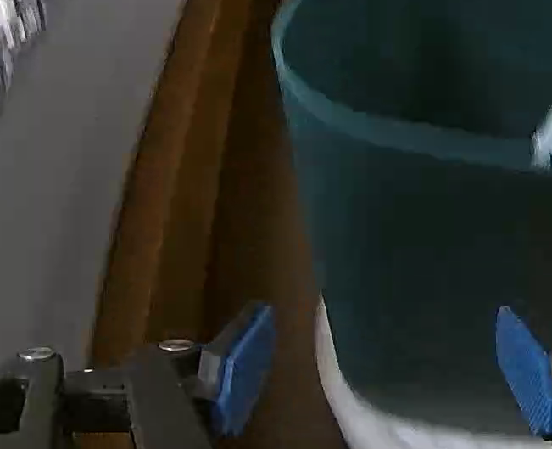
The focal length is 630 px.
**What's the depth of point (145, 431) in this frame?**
Somewhere near 3.1in.

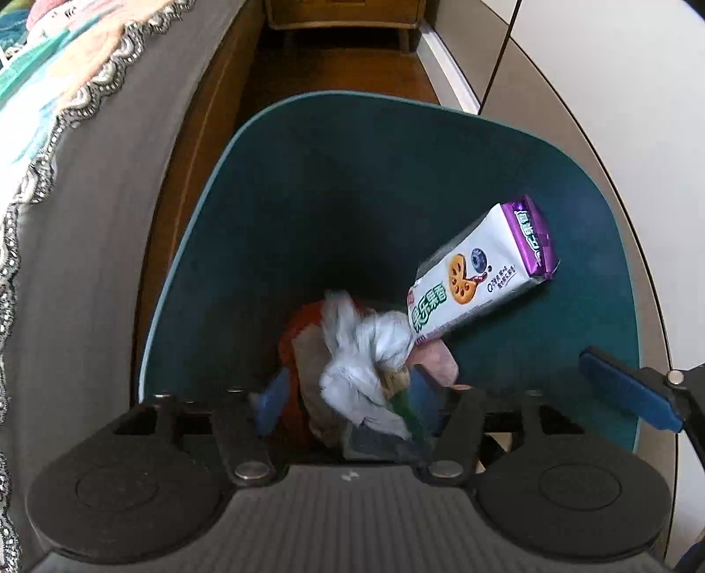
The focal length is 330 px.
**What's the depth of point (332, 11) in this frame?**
Somewhere near 28.7in.

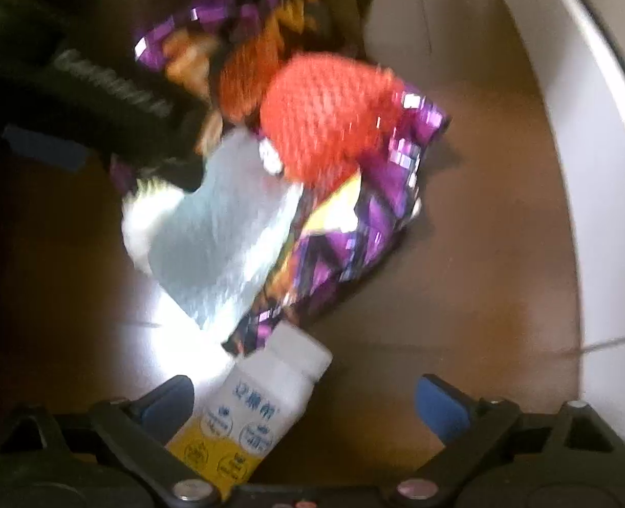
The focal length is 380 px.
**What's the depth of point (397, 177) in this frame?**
Somewhere near 9.4in.

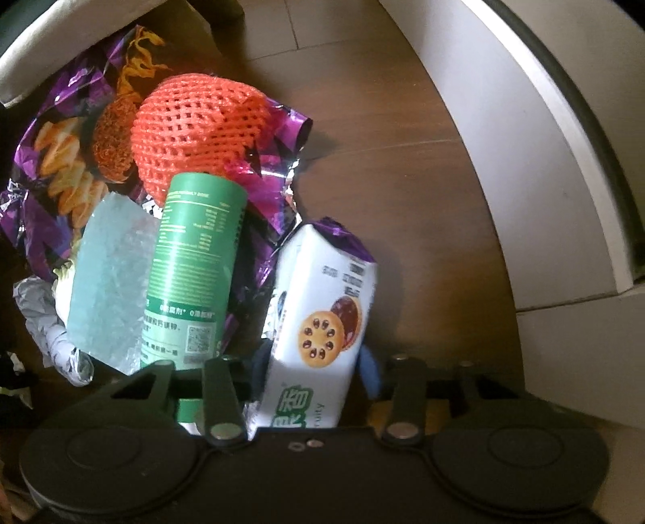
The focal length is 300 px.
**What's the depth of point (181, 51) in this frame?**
Somewhere near 6.2in.

